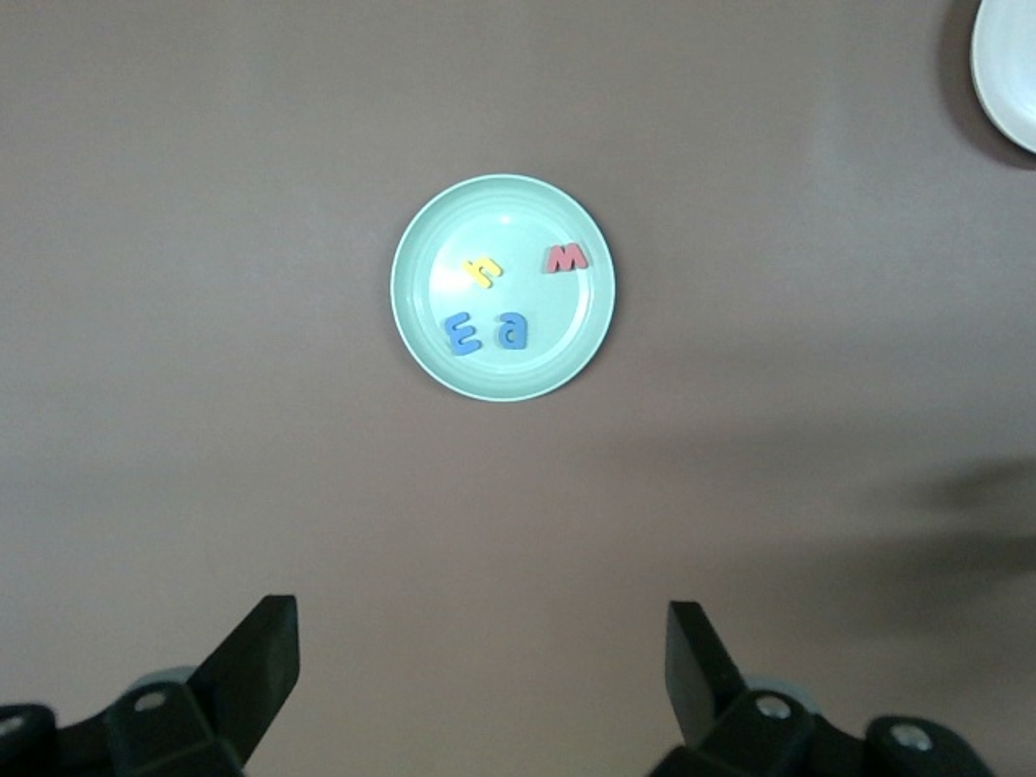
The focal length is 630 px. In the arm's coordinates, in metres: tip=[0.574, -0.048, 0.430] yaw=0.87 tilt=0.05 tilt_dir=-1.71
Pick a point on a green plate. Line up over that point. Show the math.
Green plate: pixel (534, 366)
Where the gripper would land: (533, 407)
Error right in the picture ≈ 0.002 m
Error up in the picture ≈ 0.040 m
Picture right, in the arm's axes = (cos(yaw), sin(yaw)) = (cos(0.87), sin(0.87)) = (0.645, 0.764)
Picture up, in the arm's axes = (-sin(yaw), cos(yaw)) = (-0.764, 0.645)
Move = error right · picture right + error up · picture up = 0.002 · (0.645, 0.764) + 0.040 · (-0.764, 0.645) = (-0.029, 0.027) m
New position = tip + move = (0.574, -0.048) + (-0.029, 0.027) = (0.545, -0.021) m
Distance to move = √((-0.029)² + 0.027²) = 0.040 m
Lined up already (within 0.02 m)? 0.040 ≥ 0.02, so no
